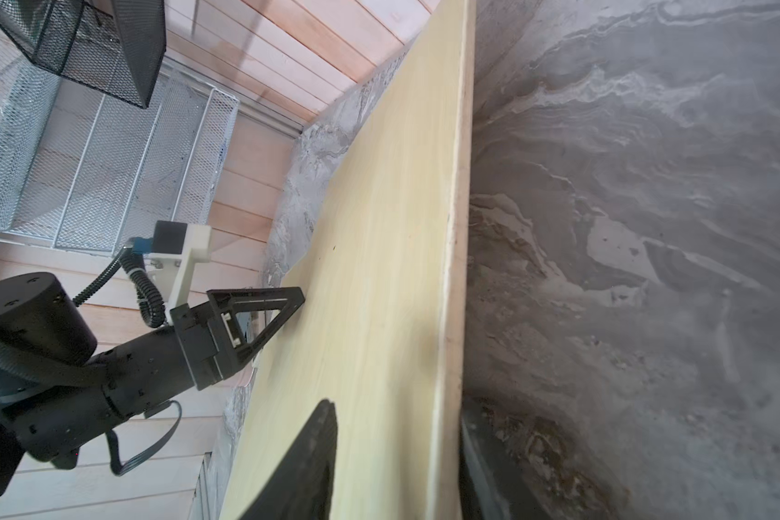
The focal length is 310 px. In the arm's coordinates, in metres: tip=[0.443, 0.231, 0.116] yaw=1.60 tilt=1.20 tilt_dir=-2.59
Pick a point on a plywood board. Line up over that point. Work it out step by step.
Plywood board: at (369, 346)
Going straight down, the gripper lands at: (403, 416)
Gap right in the picture ≈ -0.036 m
Gap up in the picture ≈ 0.025 m
Picture right, in the arm's axes = (cos(yaw), sin(yaw)) = (cos(1.60), sin(1.60)) = (-0.029, 1.000)
Picture up, in the arm's axes = (-sin(yaw), cos(yaw)) = (-1.000, -0.029)
Move = gap right × picture right + gap up × picture up = -0.036 × (-0.029, 1.000) + 0.025 × (-1.000, -0.029) = (-0.024, -0.037) m
Target = tip + move = (0.443, 0.231) + (-0.024, -0.037) = (0.419, 0.194) m
Length of the move = √((-0.024)² + (-0.037)²) = 0.044 m
Already lined up (within 0.02 m)? 0.044 ≥ 0.02, so no
